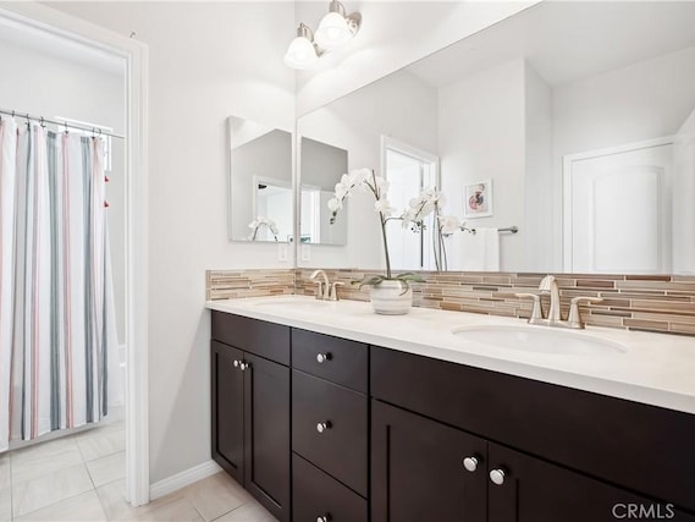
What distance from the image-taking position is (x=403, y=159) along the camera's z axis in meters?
1.70

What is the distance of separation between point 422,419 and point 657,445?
0.47 metres

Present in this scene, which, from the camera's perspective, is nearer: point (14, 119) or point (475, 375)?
point (475, 375)

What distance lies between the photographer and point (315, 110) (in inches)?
82.8

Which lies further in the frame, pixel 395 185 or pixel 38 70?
pixel 38 70

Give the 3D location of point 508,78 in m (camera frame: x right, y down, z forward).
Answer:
(0.60, -0.68, 1.40)

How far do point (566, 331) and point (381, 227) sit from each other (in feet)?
2.94

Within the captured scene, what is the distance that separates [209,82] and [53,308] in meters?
1.58

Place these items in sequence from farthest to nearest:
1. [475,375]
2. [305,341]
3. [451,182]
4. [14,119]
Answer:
[14,119], [451,182], [305,341], [475,375]

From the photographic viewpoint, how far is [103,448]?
2.07 m

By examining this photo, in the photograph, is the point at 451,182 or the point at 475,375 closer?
the point at 475,375

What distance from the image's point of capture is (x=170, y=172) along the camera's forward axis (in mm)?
1683

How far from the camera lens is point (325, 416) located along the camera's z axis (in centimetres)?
121

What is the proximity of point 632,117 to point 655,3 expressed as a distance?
33cm

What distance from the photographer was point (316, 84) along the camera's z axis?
2098 millimetres

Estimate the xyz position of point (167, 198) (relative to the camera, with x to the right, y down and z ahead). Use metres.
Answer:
(-0.84, -0.29, 1.68)

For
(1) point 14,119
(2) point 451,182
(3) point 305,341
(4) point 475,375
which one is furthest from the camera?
(1) point 14,119

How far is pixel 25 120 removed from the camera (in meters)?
2.10

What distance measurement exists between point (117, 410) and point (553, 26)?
309 cm

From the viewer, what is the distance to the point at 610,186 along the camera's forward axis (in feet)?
3.80

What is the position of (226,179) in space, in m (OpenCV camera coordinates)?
(-0.64, -0.43, 1.90)

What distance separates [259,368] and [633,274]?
1.34 metres

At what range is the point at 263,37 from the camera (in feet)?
6.75
